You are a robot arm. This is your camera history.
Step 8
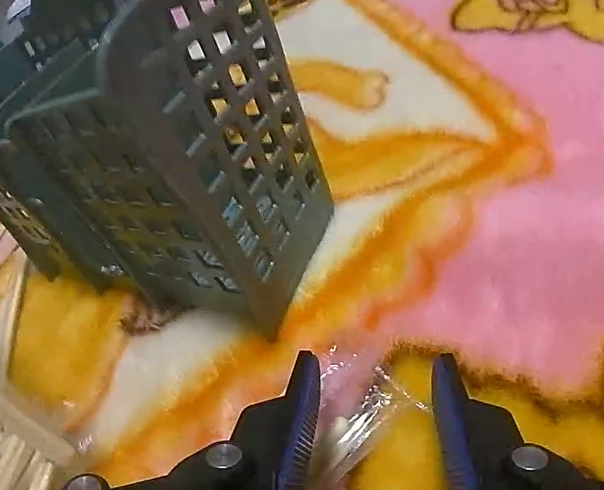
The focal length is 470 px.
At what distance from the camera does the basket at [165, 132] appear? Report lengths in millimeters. 114 mm, roughly.
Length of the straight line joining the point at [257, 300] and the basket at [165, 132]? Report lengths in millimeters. I'd say 68 mm.
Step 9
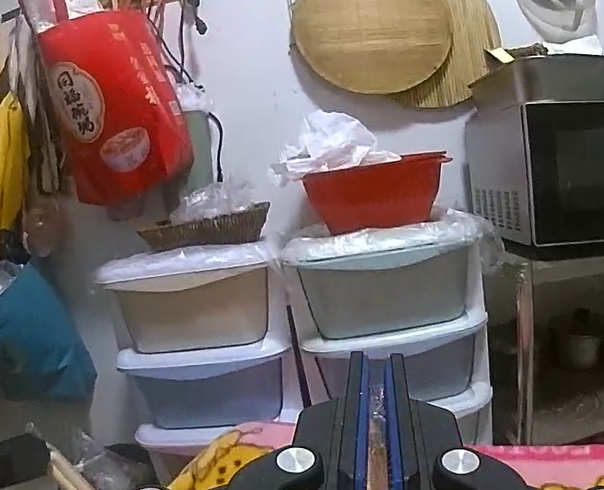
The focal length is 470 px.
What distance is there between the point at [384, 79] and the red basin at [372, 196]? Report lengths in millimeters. My estimate is 377 mm.
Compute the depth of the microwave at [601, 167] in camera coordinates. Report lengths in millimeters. Roughly 691 mm.
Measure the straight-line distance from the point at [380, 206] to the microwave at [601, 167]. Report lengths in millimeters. Around 404 mm.
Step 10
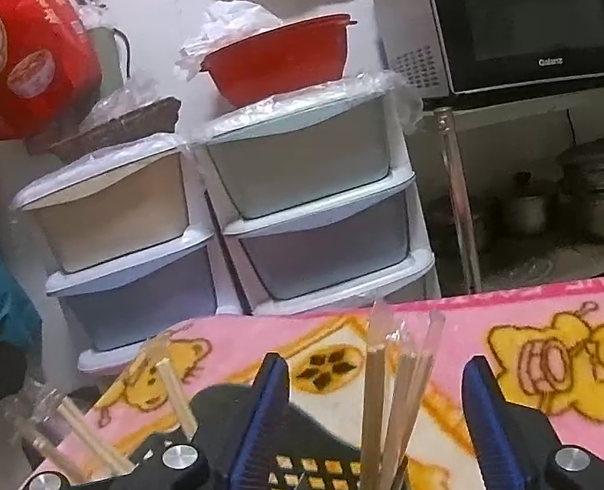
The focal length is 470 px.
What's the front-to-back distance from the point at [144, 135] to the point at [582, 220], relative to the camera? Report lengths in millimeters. 131 mm behind.
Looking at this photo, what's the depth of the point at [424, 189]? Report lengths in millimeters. Roughly 1105 mm.
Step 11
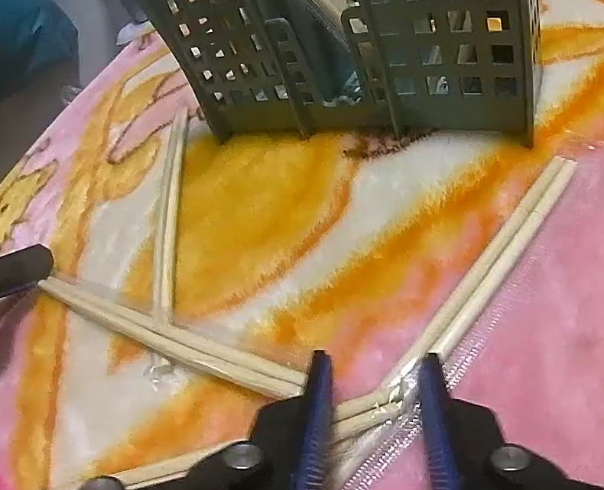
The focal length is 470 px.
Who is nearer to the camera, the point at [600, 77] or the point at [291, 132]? The point at [600, 77], I think.
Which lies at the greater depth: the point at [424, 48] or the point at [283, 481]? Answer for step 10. the point at [424, 48]
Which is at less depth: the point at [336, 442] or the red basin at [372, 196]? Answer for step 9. the point at [336, 442]
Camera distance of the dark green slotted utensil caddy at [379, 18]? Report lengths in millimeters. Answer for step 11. 162 mm.
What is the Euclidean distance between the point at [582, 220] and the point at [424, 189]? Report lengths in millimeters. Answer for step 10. They're about 386 mm apart.
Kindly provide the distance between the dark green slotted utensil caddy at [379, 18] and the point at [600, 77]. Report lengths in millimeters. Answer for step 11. That's roughly 113 mm.
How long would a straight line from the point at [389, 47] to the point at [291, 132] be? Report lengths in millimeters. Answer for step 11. That's roughly 79 mm.
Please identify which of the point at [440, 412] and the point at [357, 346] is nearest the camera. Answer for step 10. The point at [440, 412] sits closer.
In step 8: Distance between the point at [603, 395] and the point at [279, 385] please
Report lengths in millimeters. I'd say 104 mm.
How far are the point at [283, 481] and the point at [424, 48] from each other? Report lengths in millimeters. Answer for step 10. Around 761 mm.
